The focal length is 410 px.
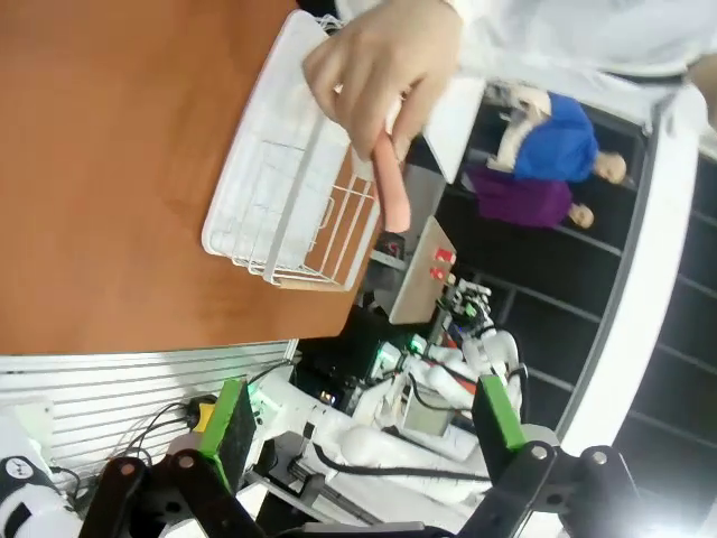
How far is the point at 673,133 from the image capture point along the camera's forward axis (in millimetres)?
3766

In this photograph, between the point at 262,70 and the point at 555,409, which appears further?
the point at 555,409

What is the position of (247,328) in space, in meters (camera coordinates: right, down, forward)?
(-0.217, 0.105, 0.778)

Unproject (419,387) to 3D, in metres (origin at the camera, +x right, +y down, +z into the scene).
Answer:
(0.336, 0.602, 2.121)

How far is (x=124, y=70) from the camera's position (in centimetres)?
35.5

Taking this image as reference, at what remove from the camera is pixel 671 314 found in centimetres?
374.0

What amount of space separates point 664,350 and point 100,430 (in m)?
5.159

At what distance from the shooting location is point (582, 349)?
4415 mm

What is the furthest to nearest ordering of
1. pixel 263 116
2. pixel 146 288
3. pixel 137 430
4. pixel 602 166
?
pixel 602 166 > pixel 137 430 > pixel 263 116 > pixel 146 288

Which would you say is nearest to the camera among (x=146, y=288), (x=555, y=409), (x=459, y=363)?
(x=146, y=288)

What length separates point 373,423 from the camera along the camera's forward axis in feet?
8.291

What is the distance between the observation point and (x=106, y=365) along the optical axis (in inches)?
22.40

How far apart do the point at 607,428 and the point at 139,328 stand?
4.964 metres

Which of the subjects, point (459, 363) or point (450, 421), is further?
point (450, 421)

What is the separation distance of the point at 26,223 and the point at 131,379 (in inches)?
15.74

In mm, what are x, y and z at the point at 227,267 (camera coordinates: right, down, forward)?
(-217, -14, 660)

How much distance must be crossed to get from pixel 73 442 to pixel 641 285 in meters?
5.201

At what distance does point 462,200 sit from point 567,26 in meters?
4.679

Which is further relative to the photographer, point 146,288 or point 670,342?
point 670,342

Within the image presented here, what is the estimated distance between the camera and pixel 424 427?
3.212 meters

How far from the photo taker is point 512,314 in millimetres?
4744

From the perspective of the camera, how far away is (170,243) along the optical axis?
0.527 meters

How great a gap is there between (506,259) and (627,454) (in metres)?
2.883
